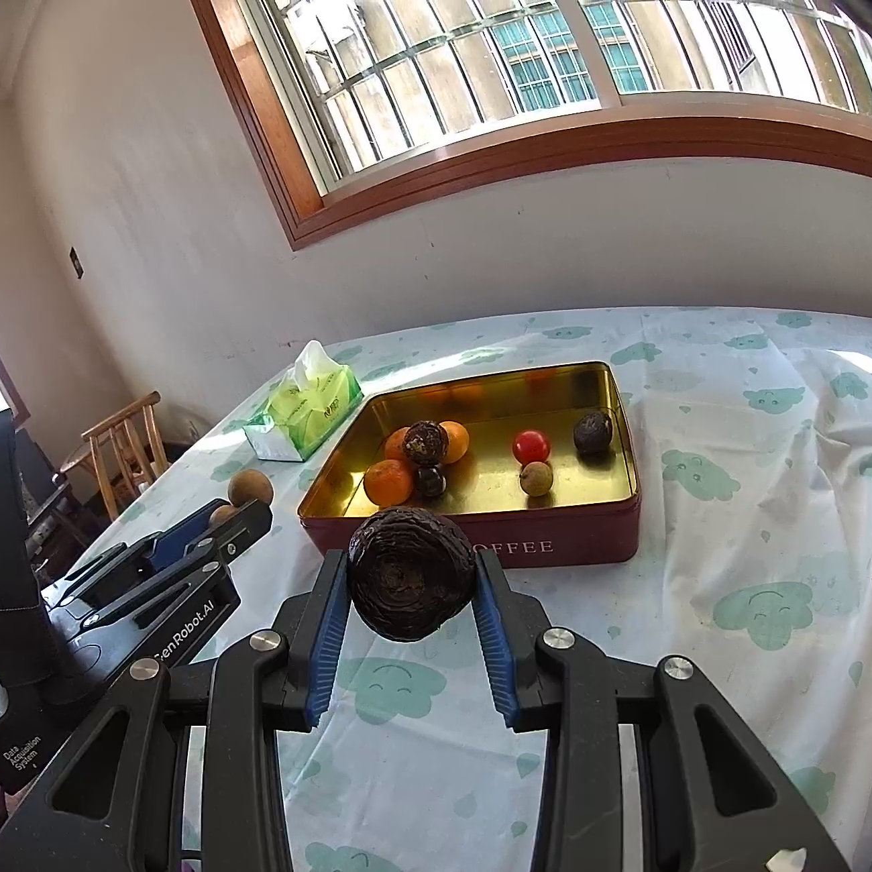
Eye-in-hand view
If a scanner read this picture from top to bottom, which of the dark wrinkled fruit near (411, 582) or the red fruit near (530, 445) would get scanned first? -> the red fruit
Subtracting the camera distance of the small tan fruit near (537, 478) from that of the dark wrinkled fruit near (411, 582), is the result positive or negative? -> negative
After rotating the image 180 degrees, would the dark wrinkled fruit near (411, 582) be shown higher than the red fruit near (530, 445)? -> yes
